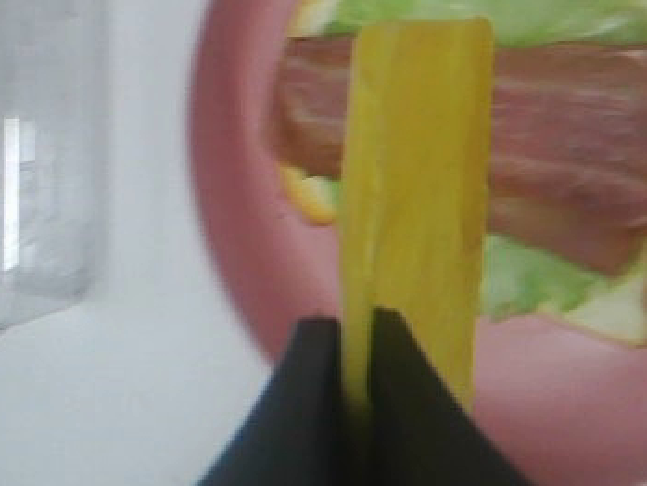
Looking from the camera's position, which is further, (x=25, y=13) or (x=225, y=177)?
(x=25, y=13)

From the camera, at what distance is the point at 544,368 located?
0.287 m

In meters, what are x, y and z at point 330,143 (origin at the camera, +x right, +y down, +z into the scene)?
(0.002, -0.031, 0.285)

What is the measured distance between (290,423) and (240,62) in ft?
0.817

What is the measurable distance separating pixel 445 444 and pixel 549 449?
20.4 cm

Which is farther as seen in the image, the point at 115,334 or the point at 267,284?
the point at 115,334

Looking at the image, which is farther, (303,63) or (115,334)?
(115,334)

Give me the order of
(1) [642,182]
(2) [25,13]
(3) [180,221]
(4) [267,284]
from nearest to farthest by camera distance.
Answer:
(1) [642,182]
(4) [267,284]
(3) [180,221]
(2) [25,13]

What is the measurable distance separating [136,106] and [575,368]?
0.208 meters

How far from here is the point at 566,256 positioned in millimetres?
249

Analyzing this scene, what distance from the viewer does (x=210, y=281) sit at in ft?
1.218

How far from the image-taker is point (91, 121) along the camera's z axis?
40.0 centimetres

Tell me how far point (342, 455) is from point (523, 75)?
0.170m

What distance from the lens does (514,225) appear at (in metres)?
0.257

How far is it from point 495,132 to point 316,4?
8.0cm

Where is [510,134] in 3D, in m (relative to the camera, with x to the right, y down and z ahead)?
(0.052, -0.030, 0.254)

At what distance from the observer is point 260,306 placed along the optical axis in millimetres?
319

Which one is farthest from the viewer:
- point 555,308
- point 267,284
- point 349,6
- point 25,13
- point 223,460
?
point 25,13

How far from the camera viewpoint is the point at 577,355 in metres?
0.281

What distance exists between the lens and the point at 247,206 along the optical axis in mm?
328

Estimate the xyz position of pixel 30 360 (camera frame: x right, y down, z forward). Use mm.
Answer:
(-134, 53, 436)

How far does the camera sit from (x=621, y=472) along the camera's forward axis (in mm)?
258
